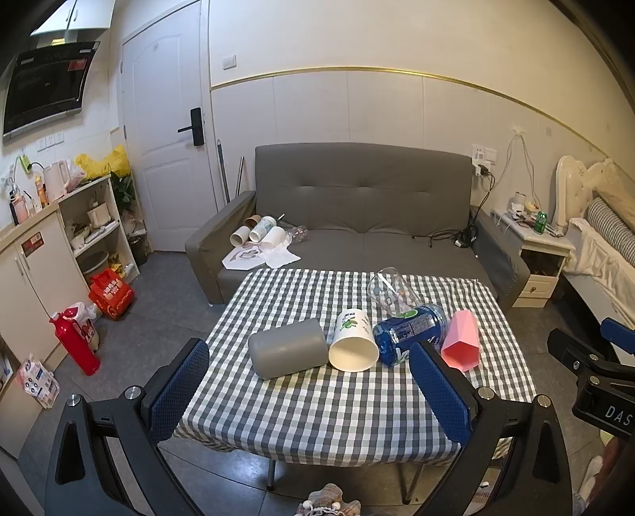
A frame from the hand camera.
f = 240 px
In a photo editor, should I drag the white paper cup located at [353, 342] left or right to bring it horizontally closer to the pink faceted cup located at [461, 340]?

Right

To drag a cursor across this photo from the grey cup located at [287, 348] to the pink faceted cup located at [461, 340], which way would you move the mouse, left or right?

Right

If someone meant to list the grey cup located at [287, 348] and the blue plastic cup located at [410, 332] from right to left but mistakenly went left to right, which would they name first, the blue plastic cup located at [410, 332] or the grey cup located at [287, 348]?

The grey cup

